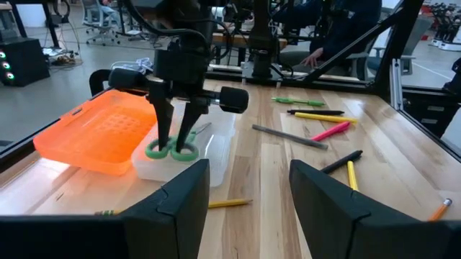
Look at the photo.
(1) Drag the orange lid near (97,137) horizontally toward the nearest side edge of the frame. Which of its sides is at the front, right or left?
Solution: left
(2) To close the sideways distance to the orange lid near (97,137), should the arm shift right or left as seen by the wrist camera?
Solution: left
